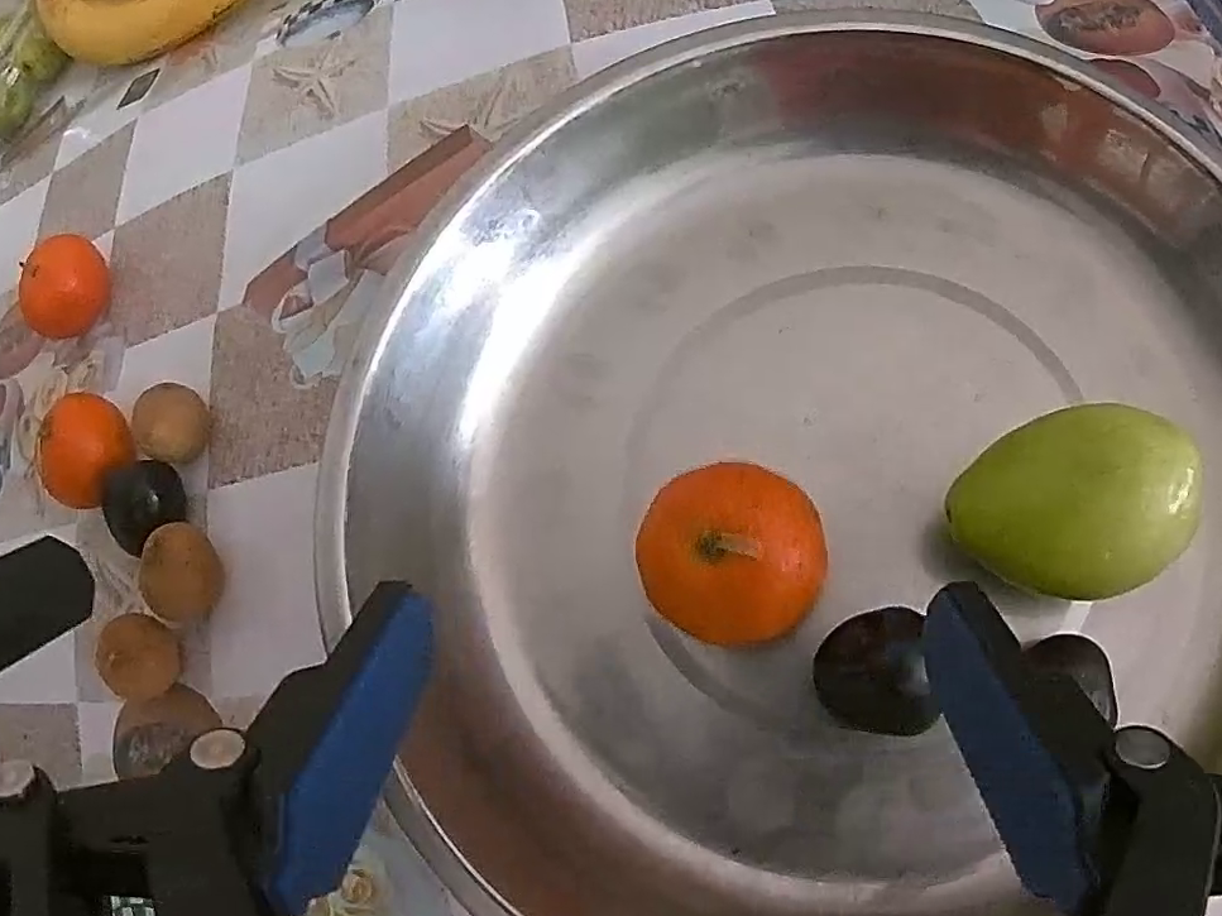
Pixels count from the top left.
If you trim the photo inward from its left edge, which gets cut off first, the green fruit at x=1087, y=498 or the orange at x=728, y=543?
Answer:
The orange.
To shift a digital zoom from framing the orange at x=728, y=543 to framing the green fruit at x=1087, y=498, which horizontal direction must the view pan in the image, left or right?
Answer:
Right.
